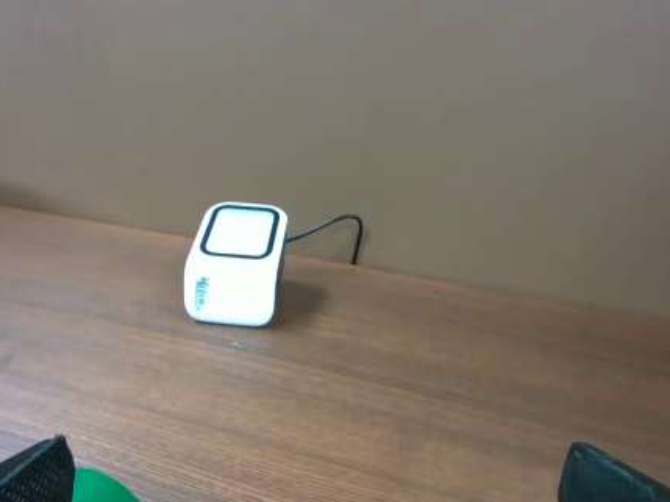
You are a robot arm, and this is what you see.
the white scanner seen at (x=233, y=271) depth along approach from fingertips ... 368 mm
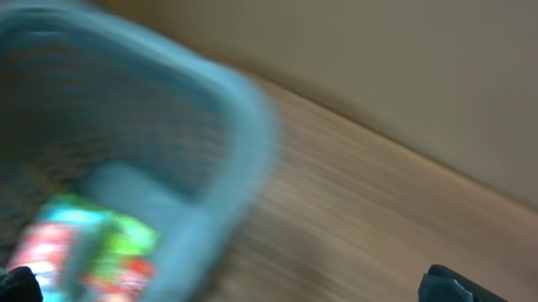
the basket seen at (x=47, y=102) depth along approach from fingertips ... 343 mm
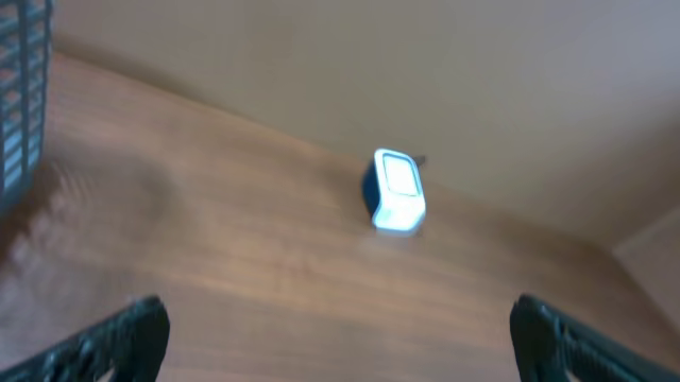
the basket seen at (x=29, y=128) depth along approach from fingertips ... 246 mm
